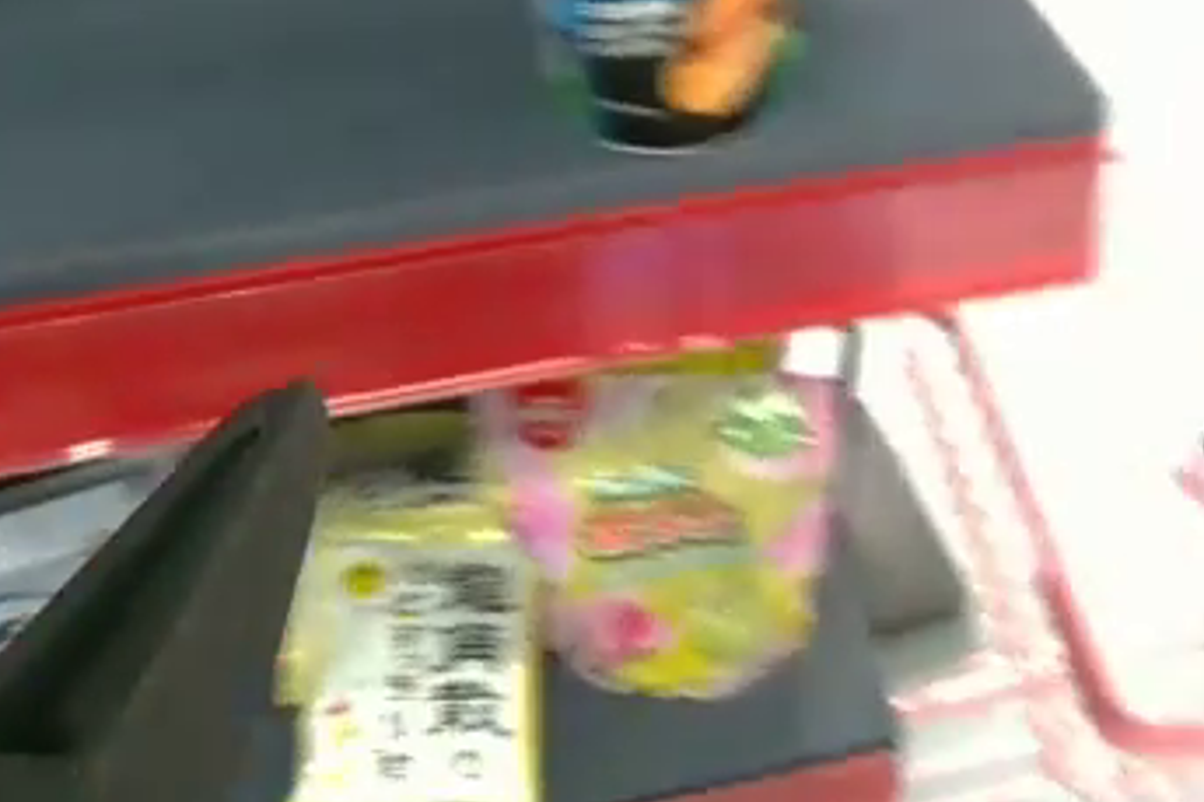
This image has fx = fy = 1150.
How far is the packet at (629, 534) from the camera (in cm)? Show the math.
True size ≈ 15.5 cm
Edge pixels: (519, 534), (824, 534)
Size in pixels = 824 - 519 = 305 px
Depth = focal length · true size / size in pixels = 1150 · 15.5 / 305 = 58.4 cm
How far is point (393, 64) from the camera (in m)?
0.32
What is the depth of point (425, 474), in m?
0.73
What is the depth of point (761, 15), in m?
0.27
